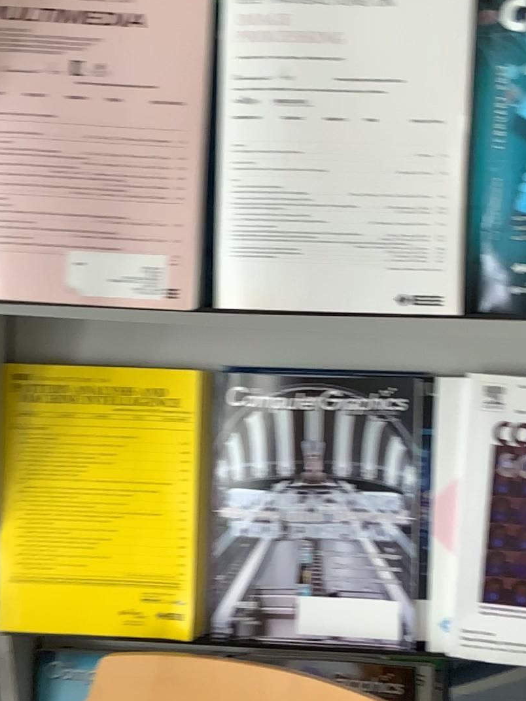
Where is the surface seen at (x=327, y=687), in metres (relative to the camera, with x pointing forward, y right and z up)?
(0.98, 0.06, -0.31)

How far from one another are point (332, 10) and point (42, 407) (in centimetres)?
48

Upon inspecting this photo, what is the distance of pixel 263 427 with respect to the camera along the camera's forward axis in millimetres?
1038

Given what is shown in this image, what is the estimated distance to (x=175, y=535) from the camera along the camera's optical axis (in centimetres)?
105

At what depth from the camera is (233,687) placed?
1.00m

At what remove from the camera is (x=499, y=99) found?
878 millimetres

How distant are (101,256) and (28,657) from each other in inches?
20.9

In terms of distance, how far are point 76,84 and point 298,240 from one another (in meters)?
0.23

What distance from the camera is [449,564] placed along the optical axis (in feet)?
3.39

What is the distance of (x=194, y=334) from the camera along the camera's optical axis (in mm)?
1058

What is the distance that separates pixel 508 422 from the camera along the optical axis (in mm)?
1020

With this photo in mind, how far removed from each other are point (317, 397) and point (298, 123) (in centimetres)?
29

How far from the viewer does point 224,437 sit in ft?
3.43

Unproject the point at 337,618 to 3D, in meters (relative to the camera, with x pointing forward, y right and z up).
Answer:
(1.05, 0.07, -0.27)

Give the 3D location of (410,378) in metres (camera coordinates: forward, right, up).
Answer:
(1.03, 0.15, -0.03)

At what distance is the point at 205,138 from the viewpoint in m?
0.88
